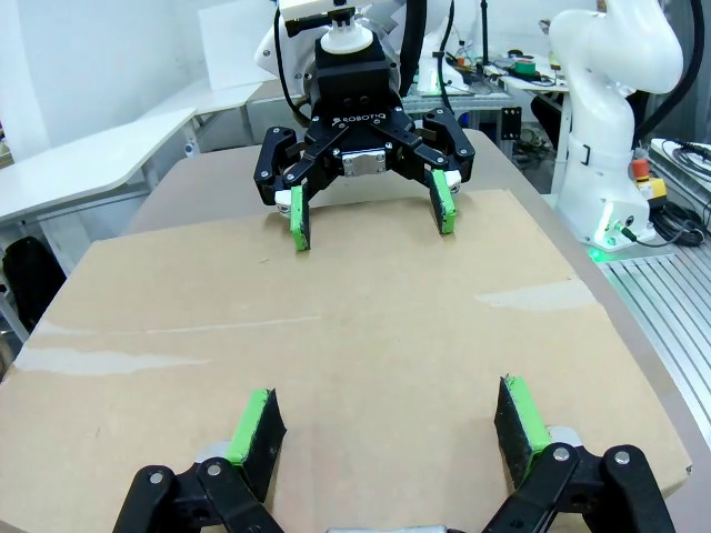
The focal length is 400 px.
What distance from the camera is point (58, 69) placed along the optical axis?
3.993ft

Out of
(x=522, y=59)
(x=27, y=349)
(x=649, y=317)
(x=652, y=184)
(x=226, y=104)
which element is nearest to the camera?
(x=27, y=349)

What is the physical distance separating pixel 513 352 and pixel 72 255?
181.0 cm

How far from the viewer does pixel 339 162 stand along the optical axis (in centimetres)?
28.3

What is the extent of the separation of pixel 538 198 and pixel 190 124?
110.3cm

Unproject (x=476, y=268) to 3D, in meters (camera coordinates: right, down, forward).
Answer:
(0.068, -0.002, 0.221)

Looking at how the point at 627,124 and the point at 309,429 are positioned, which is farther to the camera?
the point at 627,124

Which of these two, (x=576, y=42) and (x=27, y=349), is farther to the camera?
(x=576, y=42)

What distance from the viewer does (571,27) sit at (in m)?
0.486

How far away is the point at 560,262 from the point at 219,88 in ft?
6.309

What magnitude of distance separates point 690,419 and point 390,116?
334 mm

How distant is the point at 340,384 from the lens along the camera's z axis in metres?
0.164

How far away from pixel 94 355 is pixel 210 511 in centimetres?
14.8

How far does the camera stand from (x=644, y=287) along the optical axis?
521 millimetres

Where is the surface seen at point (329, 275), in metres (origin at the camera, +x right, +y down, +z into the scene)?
(-0.015, 0.002, 0.233)

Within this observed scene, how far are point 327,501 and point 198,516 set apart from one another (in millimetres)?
48

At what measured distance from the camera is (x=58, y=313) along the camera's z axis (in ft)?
0.733

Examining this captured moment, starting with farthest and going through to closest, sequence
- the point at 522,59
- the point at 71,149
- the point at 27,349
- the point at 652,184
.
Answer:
1. the point at 522,59
2. the point at 71,149
3. the point at 652,184
4. the point at 27,349

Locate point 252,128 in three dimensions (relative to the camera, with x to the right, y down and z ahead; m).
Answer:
(-0.692, -0.973, 2.542)

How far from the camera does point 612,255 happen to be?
23.09 inches

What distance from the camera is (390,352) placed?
17.6 cm

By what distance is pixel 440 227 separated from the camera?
10.04 inches

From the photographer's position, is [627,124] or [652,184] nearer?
[627,124]
